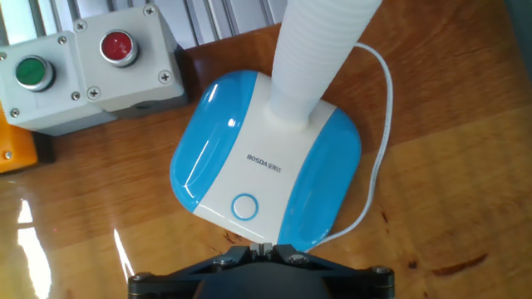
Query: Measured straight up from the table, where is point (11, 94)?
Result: 2.9 inches
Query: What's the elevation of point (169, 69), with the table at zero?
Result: 3.2 inches
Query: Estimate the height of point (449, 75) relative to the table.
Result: 0.0 inches
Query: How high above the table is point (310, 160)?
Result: 1.3 inches
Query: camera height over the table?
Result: 15.4 inches
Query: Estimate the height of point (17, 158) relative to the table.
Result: 2.3 inches
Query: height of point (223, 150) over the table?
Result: 1.3 inches
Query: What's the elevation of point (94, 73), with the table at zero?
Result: 3.2 inches
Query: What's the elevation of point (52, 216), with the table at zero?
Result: 0.0 inches
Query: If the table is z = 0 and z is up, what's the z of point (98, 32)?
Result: 3.3 inches
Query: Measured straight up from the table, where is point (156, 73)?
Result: 3.2 inches
